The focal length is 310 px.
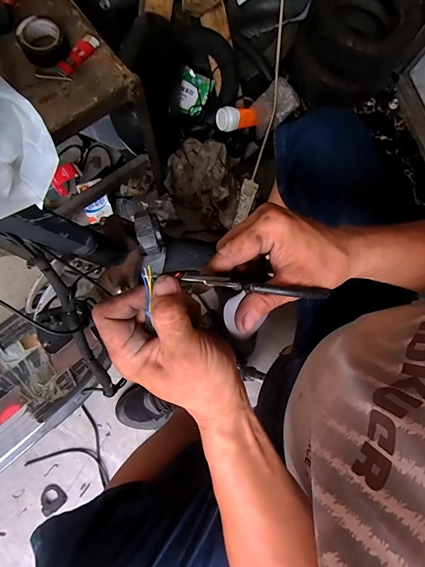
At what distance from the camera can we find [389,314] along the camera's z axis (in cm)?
36.2

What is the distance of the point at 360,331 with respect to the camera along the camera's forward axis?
0.37 meters

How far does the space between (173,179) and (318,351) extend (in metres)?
0.59

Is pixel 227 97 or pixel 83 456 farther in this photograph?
pixel 227 97

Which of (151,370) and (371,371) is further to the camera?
(371,371)

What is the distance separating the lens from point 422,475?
0.20 metres

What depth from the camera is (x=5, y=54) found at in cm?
46.4

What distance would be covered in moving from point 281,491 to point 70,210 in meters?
0.62

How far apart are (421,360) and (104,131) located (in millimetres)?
767

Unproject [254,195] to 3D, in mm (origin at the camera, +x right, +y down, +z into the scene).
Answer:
(114, -240, 849)

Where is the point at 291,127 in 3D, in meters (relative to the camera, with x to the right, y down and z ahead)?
(0.121, -0.240, 0.481)

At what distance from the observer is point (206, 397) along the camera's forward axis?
9.19 inches

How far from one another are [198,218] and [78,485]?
69.0 centimetres

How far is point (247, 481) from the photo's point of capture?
25.5 cm

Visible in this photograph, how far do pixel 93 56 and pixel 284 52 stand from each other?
61.3 centimetres

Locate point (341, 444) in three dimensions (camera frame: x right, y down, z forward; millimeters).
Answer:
(116, 146, 281)

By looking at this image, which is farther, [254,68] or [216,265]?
[254,68]

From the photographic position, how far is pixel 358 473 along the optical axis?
25.0 cm

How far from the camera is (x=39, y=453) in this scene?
69.0 centimetres

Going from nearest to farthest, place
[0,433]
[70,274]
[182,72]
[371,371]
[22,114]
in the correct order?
[22,114]
[371,371]
[70,274]
[0,433]
[182,72]

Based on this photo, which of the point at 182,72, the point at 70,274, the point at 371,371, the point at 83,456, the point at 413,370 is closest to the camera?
the point at 413,370

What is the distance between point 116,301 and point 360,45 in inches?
32.63

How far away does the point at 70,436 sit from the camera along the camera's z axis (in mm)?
706
